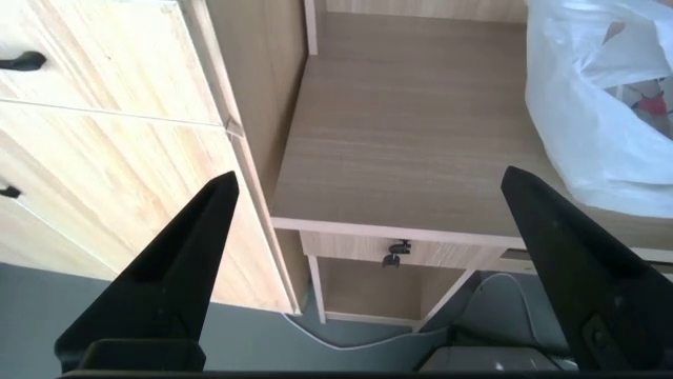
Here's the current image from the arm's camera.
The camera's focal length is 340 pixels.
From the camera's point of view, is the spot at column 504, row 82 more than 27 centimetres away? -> Yes.
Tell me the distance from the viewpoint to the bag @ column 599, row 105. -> About 36 centimetres.
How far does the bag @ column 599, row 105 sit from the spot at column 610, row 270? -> About 36 centimetres.
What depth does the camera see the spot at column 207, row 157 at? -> About 41 centimetres.
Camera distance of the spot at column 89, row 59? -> About 31 centimetres.
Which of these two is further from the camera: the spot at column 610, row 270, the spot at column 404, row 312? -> The spot at column 404, row 312.
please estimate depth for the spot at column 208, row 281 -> About 11 centimetres.
